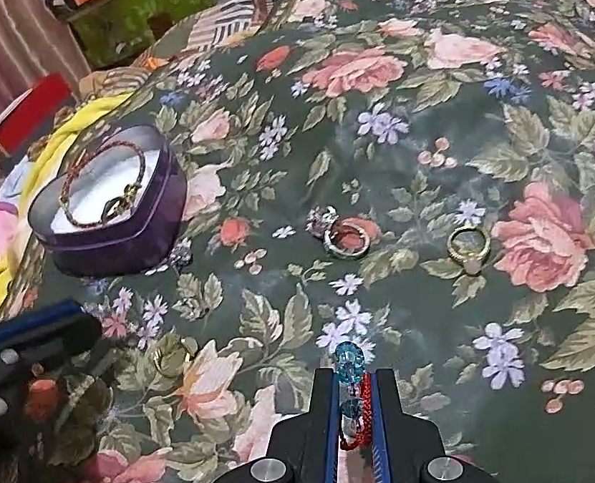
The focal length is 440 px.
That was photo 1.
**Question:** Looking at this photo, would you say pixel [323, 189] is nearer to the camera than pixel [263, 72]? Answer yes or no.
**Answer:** yes

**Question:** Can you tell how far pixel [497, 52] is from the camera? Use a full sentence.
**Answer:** Seen from the camera, pixel [497, 52] lies at a depth of 25.0 centimeters.

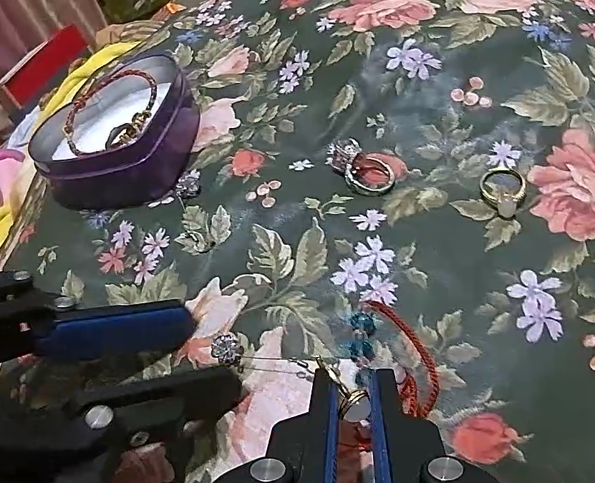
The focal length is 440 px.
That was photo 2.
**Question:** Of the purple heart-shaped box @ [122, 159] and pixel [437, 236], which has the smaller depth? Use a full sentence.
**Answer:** Of the purple heart-shaped box @ [122, 159] and pixel [437, 236], the one in front from the camera's view is pixel [437, 236].

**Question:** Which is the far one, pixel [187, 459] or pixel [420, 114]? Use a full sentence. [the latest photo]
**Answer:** Checking pixel [187, 459] against pixel [420, 114], the farther from the camera turns out to be pixel [420, 114].

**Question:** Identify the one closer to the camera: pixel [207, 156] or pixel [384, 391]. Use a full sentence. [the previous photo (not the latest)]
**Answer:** Measured from the camera, the closer of pixel [207, 156] and pixel [384, 391] is pixel [384, 391].

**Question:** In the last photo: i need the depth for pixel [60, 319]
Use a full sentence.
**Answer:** Along the camera's viewing axis, pixel [60, 319] is 13.0 centimeters out.

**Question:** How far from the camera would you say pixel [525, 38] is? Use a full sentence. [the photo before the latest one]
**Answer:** Judging by eye, pixel [525, 38] is 28.2 centimeters from the camera.

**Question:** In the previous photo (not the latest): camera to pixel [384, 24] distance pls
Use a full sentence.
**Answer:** Pixel [384, 24] sits 30.0 centimeters from the camera.

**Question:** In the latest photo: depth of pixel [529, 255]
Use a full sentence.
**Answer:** Pixel [529, 255] has a depth from the camera of 14.5 centimeters.

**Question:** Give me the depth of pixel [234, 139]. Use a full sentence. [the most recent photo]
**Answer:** Pixel [234, 139] appears at a camera distance of 22.6 centimeters.

